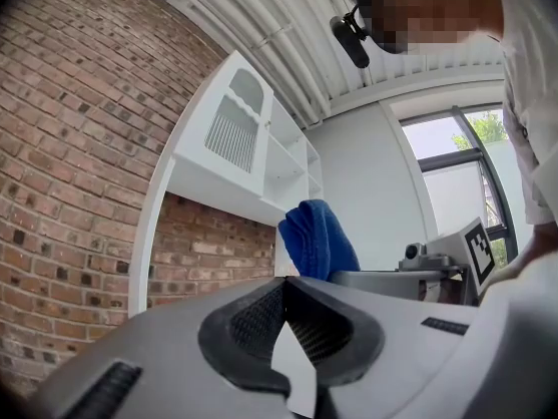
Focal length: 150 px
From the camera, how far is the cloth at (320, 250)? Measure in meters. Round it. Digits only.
0.11

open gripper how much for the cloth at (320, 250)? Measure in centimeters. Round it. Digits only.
5

